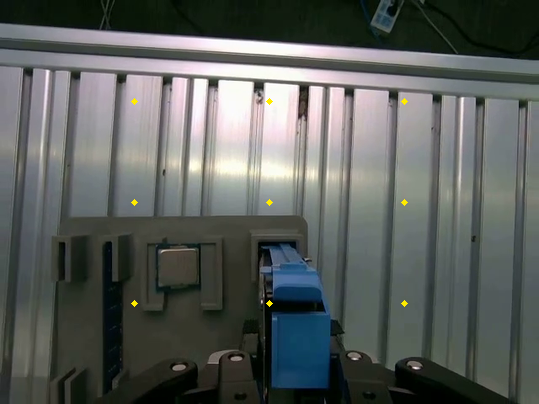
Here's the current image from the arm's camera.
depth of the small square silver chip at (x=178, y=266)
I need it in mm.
269
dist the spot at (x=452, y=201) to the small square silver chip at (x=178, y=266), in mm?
245
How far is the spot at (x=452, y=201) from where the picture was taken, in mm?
297
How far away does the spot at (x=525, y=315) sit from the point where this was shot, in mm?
295
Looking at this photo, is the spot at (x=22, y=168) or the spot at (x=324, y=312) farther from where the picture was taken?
spot at (x=22, y=168)
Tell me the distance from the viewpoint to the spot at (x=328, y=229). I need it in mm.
292
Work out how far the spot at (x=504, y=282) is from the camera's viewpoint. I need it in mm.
295
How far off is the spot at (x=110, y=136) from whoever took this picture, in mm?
289
